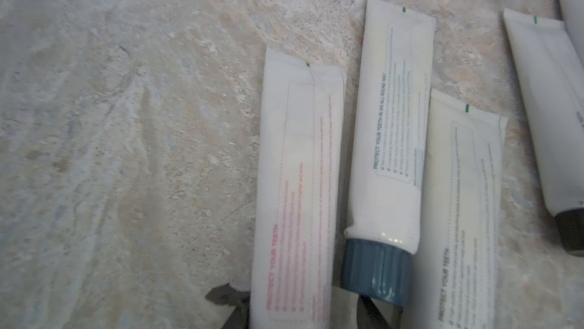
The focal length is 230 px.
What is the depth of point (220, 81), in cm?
12.6
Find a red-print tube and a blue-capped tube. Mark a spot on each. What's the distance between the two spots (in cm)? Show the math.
Red-print tube: pixel (296, 196), depth ≈ 9.1 cm
Blue-capped tube: pixel (387, 137), depth ≈ 10.9 cm
Gap across the image ≈ 4.9 cm
Depth gap = 10.9 − 9.1 = 1.8 cm
Total distance = √(gap across the image² + depth gap²) = √(4.9² + 1.8²) = 5.2 cm
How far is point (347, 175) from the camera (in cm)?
11.9
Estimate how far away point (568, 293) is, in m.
0.115
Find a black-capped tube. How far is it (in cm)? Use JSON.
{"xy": [575, 127], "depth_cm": 12.6}
